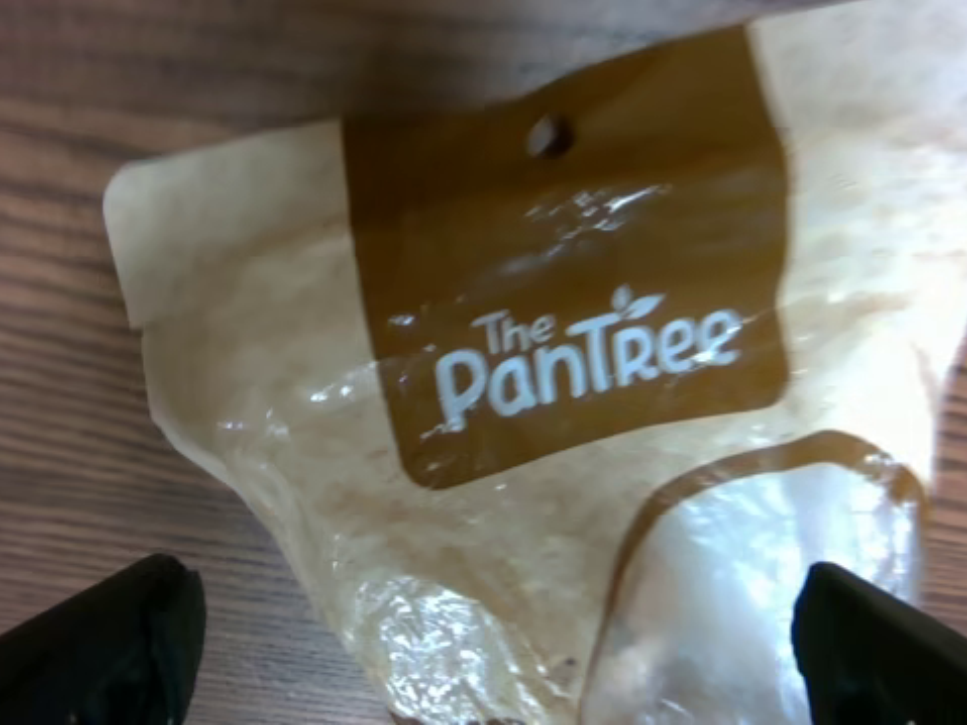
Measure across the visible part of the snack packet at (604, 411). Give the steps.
True size ≈ 14.7 cm
Edge pixels: (241, 495), (965, 328)
Size in pixels = sqrt((965 - 241)^2 + (495 - 328)^2) = 743 px
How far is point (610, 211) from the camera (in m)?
0.113
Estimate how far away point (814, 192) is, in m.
0.116
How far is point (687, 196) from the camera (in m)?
0.114
